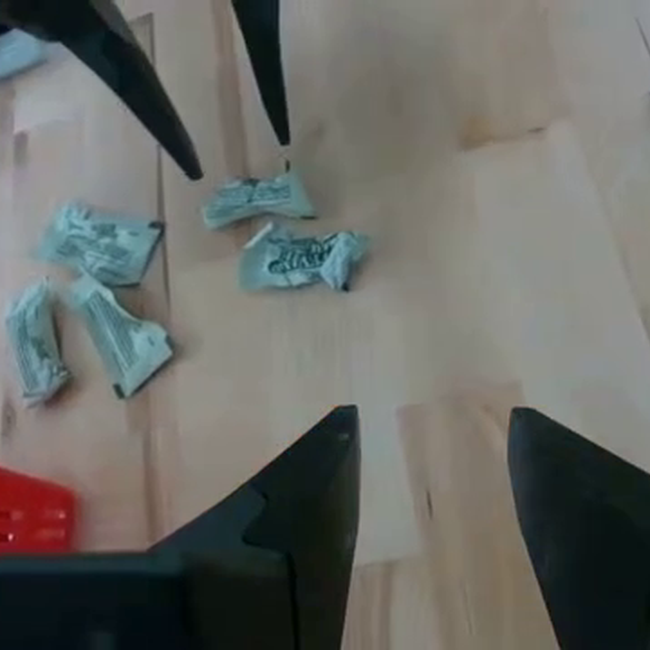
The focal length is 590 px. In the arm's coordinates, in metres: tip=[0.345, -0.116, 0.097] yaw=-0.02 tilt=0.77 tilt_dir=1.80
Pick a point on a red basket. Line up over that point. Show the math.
Red basket: at (13, 513)
Going straight down, the gripper lands at: (481, 490)
Offset right in the image ≈ -0.153 m
Offset up in the image ≈ -0.006 m
Image right, in the arm's axes = (cos(yaw), sin(yaw)) = (cos(-0.02), sin(-0.02)) = (1.000, -0.020)
Image up, in the arm's axes = (-sin(yaw), cos(yaw)) = (0.020, 1.000)
Move = offset right * image right + offset up * image up = -0.153 * (1.000, -0.020) + (-0.006) * (0.020, 1.000) = (-0.153, -0.003) m
New position = tip + move = (0.345, -0.116) + (-0.153, -0.003) = (0.192, -0.119) m
Length of the move = sqrt((-0.153)^2 + (-0.003)^2) = 0.153 m
Already lined up (within 0.02 m)? 0.153 >= 0.02, so no
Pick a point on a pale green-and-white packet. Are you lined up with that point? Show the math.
Pale green-and-white packet: at (130, 340)
Going straight down, the gripper lands at: (481, 490)
Offset right in the image ≈ -0.137 m
Offset up in the image ≈ 0.063 m
Image right, in the arm's axes = (cos(yaw), sin(yaw)) = (cos(-0.02), sin(-0.02)) = (1.000, -0.020)
Image up, in the arm's axes = (-sin(yaw), cos(yaw)) = (0.020, 1.000)
Move = offset right * image right + offset up * image up = -0.137 * (1.000, -0.020) + 0.063 * (0.020, 1.000) = (-0.136, 0.066) m
New position = tip + move = (0.345, -0.116) + (-0.136, 0.066) = (0.209, -0.050) m
Length of the move = sqrt((-0.136)^2 + 0.066^2) = 0.151 m
Lined up (within 0.02 m)? 0.151 >= 0.02, so no
